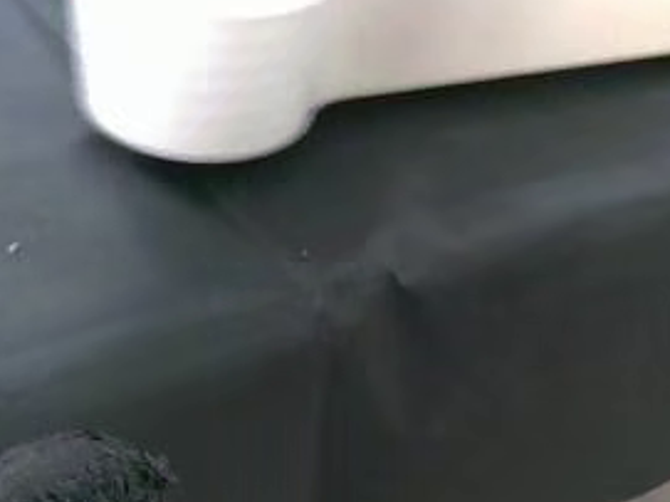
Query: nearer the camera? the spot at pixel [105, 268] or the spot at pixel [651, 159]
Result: The spot at pixel [105, 268].
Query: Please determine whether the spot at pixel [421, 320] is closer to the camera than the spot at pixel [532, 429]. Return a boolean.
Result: True
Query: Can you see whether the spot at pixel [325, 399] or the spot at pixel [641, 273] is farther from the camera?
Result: The spot at pixel [641, 273].
